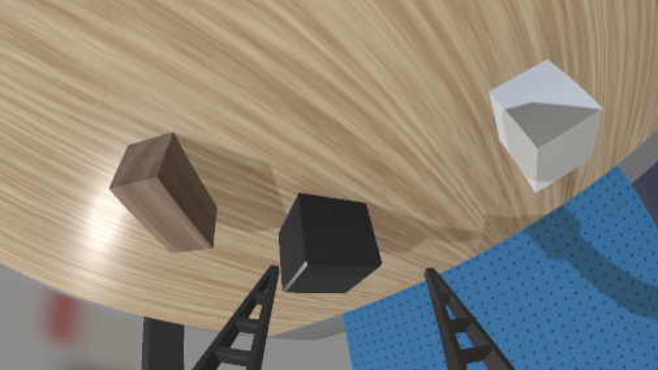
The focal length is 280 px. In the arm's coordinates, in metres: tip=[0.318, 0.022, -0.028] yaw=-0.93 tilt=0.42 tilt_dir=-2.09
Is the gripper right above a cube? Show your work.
Cube: at (326, 245)
Spot straight below the gripper: (334, 180)
Gap right in the image ≈ -0.010 m
Gap up in the image ≈ -0.011 m
Image right, in the arm's axes = (cos(yaw), sin(yaw)) = (cos(-0.93), sin(-0.93)) = (0.598, -0.802)
Image up, in the arm's axes = (-sin(yaw), cos(yaw)) = (0.802, 0.598)
Move = gap right × image right + gap up × image up = -0.010 × (0.598, -0.802) + (-0.011) × (0.802, 0.598) = (-0.015, 0.001) m
Goal = tip + move = (0.318, 0.022) + (-0.015, 0.001) = (0.303, 0.023) m
Distance to move = √((-0.015)² + 0.001²) = 0.015 m
Lined up (within 0.02 m)? 0.015 < 0.02, so yes
